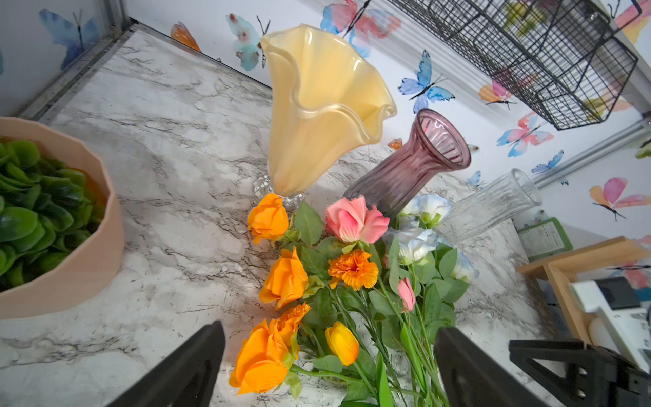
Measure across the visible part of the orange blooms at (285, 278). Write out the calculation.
Actual span ≈ 5.2 cm
Endpoints: (270, 270), (305, 288)
Apparent span = √((305 - 270)² + (288 - 270)²) = 39 px
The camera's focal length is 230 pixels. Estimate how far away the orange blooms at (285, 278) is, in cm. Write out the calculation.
Distance from the camera = focal length × actual span / apparent span = 230 × 5.2 / 39 = 30.7 cm
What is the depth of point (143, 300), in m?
0.261
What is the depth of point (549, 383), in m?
0.260
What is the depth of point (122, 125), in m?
0.334
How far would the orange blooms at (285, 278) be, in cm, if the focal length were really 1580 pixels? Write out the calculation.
Distance from the camera = focal length × actual span / apparent span = 1580 × 5.2 / 39 = 210.7 cm
